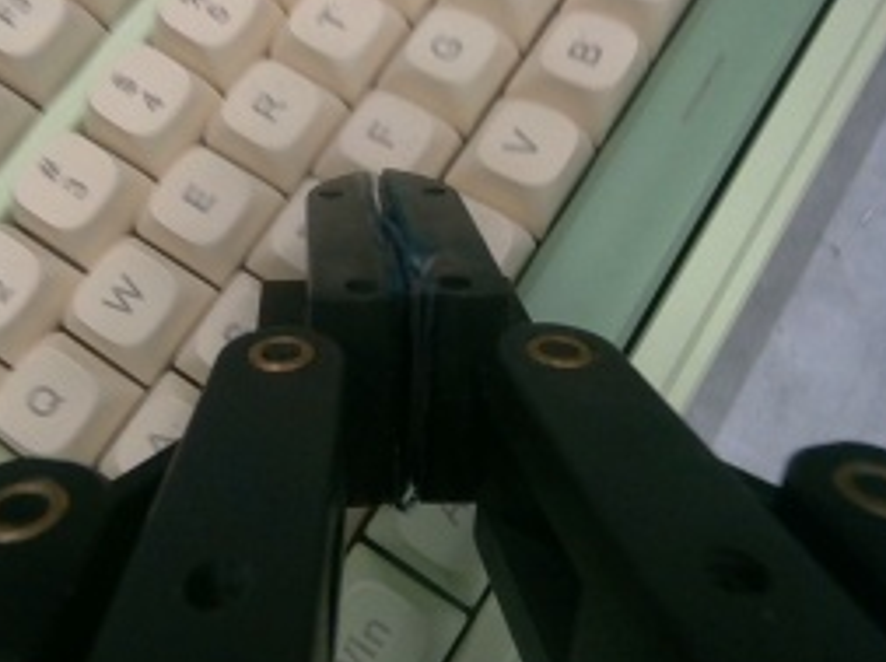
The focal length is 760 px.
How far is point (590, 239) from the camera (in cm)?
11.1
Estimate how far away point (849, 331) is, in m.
0.127
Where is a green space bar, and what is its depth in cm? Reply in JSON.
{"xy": [618, 243], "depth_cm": 11.0}
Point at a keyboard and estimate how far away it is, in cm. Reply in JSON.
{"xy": [576, 36], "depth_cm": 12.0}
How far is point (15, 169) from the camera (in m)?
0.126
